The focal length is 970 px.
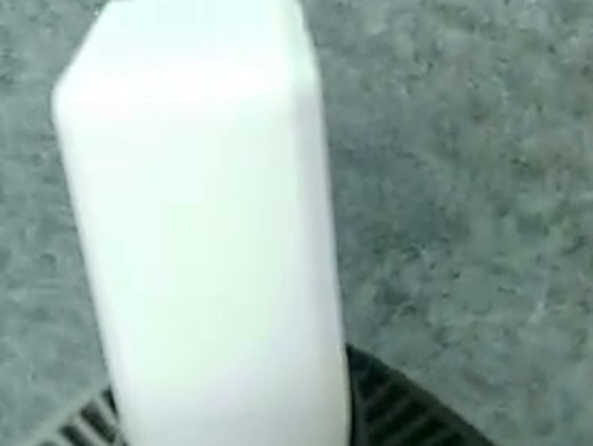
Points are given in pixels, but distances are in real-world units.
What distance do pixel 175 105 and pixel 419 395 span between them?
4.9 cm

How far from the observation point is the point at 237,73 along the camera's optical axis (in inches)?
3.42

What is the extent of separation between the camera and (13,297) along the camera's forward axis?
5.55 inches

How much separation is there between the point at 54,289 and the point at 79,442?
42mm

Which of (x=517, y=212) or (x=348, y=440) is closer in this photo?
(x=348, y=440)

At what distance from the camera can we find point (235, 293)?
0.09 metres

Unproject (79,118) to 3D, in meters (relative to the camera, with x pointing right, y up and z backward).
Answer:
(-0.019, 0.009, -0.086)

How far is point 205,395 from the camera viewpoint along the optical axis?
0.10 metres

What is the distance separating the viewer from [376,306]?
15.4cm

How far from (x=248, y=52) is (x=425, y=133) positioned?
75mm

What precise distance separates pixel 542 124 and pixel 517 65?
0.44 inches

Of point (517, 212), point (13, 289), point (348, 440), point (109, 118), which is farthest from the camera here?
point (517, 212)

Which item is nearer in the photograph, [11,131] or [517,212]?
[11,131]

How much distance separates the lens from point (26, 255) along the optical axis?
14.2cm

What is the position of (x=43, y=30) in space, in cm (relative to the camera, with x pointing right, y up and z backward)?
(-3.8, 2.9, -14.5)

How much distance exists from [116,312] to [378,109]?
75 millimetres

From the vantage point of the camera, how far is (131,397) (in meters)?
0.10

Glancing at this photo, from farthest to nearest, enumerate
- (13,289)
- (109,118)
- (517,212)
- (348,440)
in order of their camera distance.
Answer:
(517,212), (13,289), (348,440), (109,118)

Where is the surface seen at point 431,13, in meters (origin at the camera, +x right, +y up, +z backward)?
(0.023, 0.035, -0.162)

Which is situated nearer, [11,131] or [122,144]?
[122,144]

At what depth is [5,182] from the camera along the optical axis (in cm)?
14.2

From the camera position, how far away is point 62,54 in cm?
14.5

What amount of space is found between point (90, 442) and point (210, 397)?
0.051 feet
